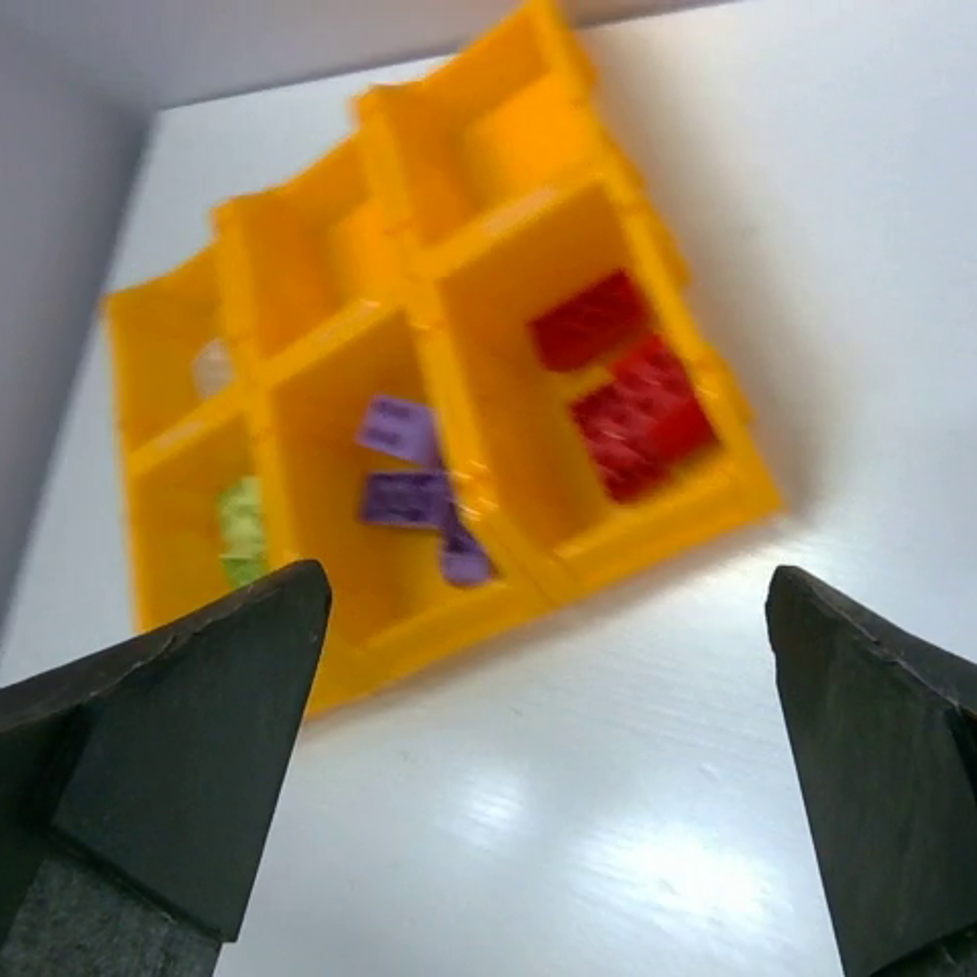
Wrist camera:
Query: If you want to line up with the purple lego at (395, 428), is it a left or a right move?
Result: Left.
Query: Estimate the distance from the fingertips to the red lego at (570, 334). (Unit: centimetres)
Result: About 29.3 cm.
Query: How far does the camera sit from the purple lego at (395, 428)? (Unit: centimetres)
Result: About 44.6 cm.
